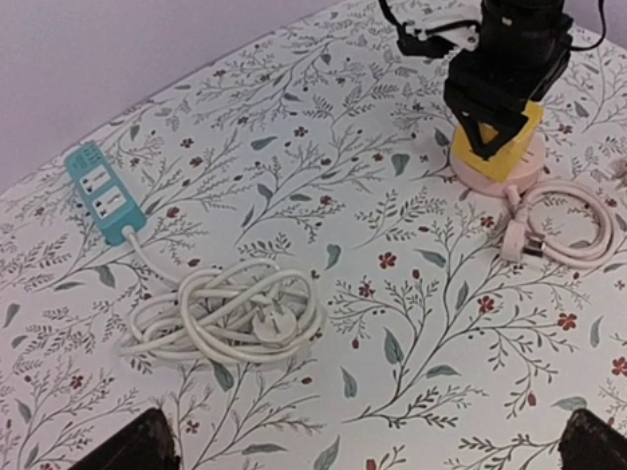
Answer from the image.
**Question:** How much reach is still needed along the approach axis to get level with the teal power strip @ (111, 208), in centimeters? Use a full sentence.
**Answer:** Along the tool axis, the teal power strip @ (111, 208) sits beyond the tool tip by 32.4 cm.

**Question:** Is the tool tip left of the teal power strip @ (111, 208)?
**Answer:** No.

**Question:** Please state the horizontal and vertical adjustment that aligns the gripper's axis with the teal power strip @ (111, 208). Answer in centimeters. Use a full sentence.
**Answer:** The sideways and vertical offset from the gripper's axis to the teal power strip @ (111, 208) is 26.6 cm to the left and 9.2 cm down.

